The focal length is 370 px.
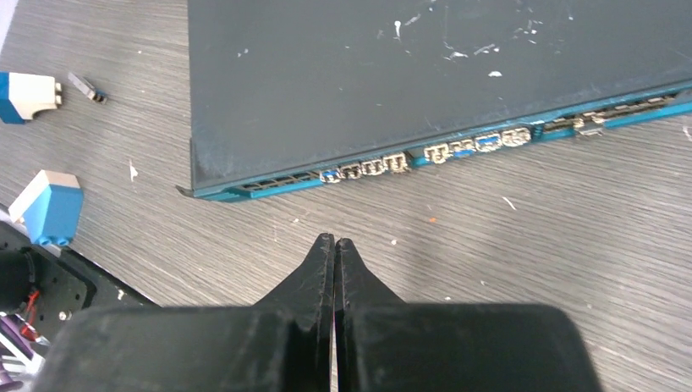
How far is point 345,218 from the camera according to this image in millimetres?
263

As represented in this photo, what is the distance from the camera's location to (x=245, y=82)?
0.852 ft

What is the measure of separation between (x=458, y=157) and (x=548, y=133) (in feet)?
0.17

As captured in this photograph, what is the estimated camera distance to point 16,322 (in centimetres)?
39.2

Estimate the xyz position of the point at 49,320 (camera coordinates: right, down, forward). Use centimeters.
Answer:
(-29.3, 12.3, 35.3)

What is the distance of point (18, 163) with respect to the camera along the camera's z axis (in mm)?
431

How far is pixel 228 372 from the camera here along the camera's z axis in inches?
1.21

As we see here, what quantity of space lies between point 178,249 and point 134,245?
5.7cm

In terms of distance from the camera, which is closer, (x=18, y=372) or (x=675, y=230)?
(x=675, y=230)

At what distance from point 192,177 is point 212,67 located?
0.08m

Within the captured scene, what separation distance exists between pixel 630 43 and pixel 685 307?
0.14m

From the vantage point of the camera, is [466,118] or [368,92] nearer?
[466,118]

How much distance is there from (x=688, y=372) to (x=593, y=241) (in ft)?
0.24

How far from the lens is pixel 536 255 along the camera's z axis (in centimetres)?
21.5

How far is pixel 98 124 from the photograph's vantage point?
0.38 m

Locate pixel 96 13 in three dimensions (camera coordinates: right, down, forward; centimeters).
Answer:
(-28.3, -20.7, 41.2)

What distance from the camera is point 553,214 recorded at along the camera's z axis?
0.703ft

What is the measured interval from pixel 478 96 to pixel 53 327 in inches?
16.87

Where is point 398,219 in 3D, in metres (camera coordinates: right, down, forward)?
(0.035, 0.016, 0.249)

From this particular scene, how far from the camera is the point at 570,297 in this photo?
205 millimetres

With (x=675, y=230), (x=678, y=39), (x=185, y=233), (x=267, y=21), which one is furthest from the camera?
(x=185, y=233)

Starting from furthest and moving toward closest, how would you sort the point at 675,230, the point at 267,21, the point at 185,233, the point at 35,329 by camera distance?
the point at 35,329
the point at 185,233
the point at 267,21
the point at 675,230

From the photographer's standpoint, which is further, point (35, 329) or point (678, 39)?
point (35, 329)
